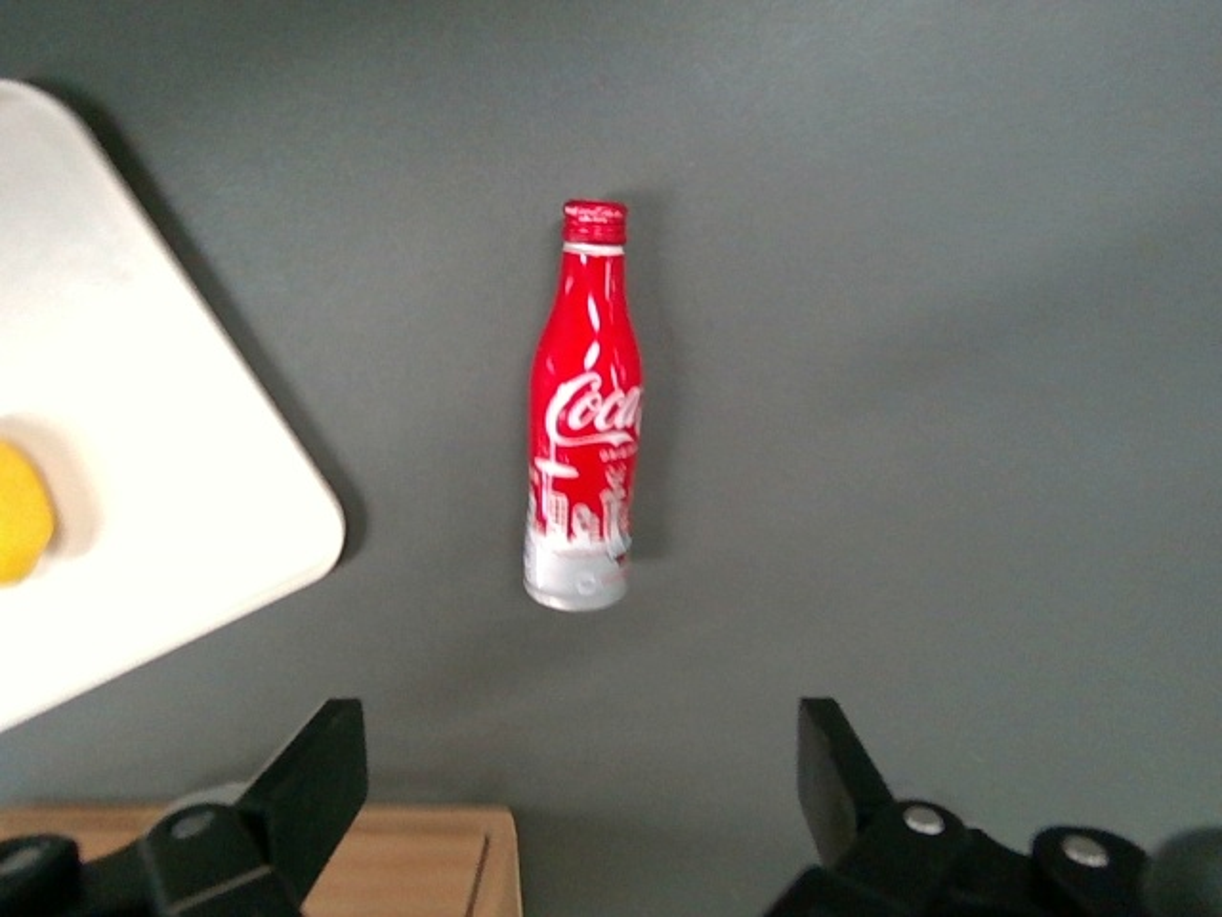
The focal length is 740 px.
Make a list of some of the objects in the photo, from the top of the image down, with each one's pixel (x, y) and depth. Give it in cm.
red Coca-Cola bottle: [585, 398]; 31.5 cm
white cutting board: [186, 505]; 39.0 cm
yellow lemon: [27, 516]; 37.1 cm

